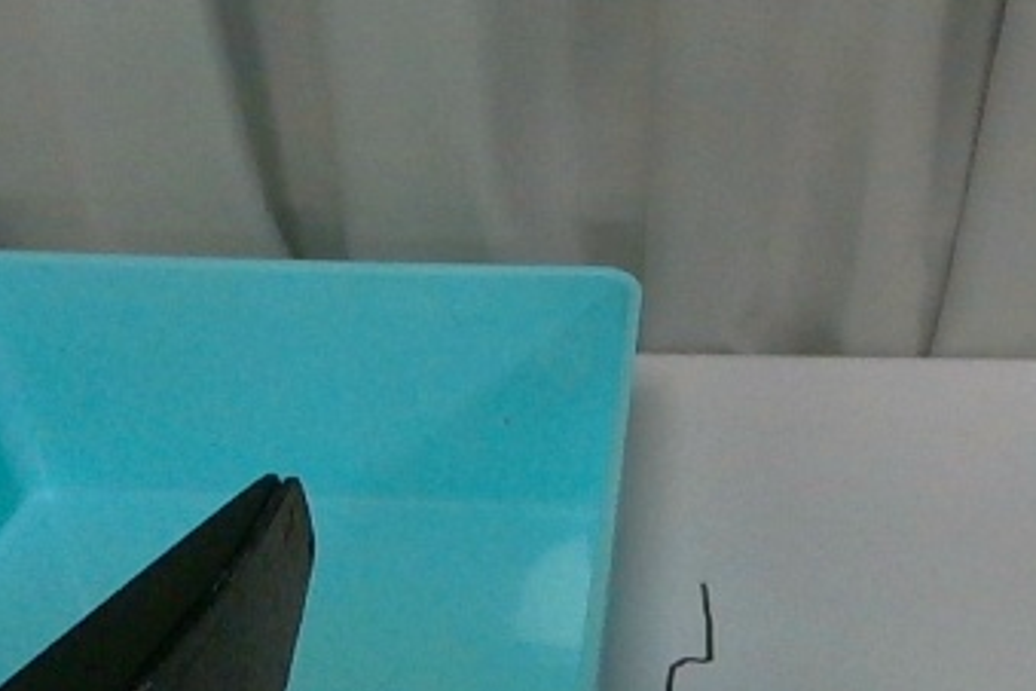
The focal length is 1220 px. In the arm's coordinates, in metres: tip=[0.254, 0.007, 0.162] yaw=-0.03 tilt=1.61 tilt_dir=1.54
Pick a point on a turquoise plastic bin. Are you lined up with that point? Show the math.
Turquoise plastic bin: pixel (32, 423)
Where the gripper would land if lowered vertically: below the image
Gap right in the image ≈ -0.239 m
Gap up in the image ≈ 0.280 m
Image right, in the arm's axes = (cos(yaw), sin(yaw)) = (cos(-0.03), sin(-0.03)) = (1.000, -0.030)
Image up, in the arm's axes = (-sin(yaw), cos(yaw)) = (0.030, 1.000)
Move = gap right × image right + gap up × image up = -0.239 × (1.000, -0.030) + 0.280 × (0.030, 1.000) = (-0.231, 0.287) m
Target = tip + move = (0.254, 0.007) + (-0.231, 0.287) = (0.023, 0.294) m
Length of the move = √((-0.231)² + 0.287²) = 0.368 m
Lined up (within 0.02 m)? 0.368 ≥ 0.02, so no
